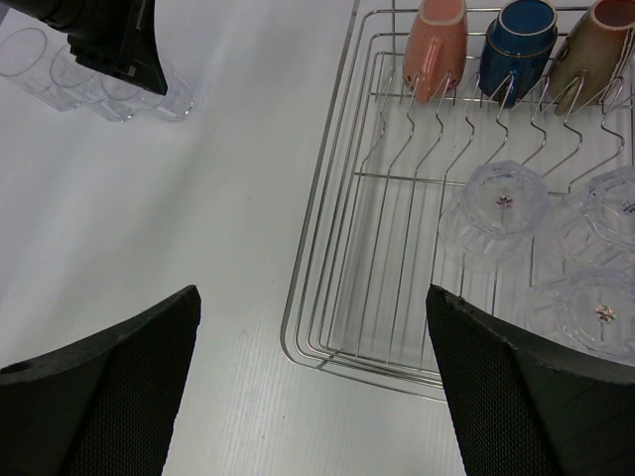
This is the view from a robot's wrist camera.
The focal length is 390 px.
Say whether the blue mug located at (521,39) appears up or down from the dish rack located at (395,156) in the image.
Answer:
up
In the picture, would the blue mug located at (521,39) be moved right or left to get to the dish rack located at (395,156)?
Answer:
left
With the gripper held still, would the salmon mug located at (438,40) need to move right to line up with it? Return a boolean.
Answer:
false
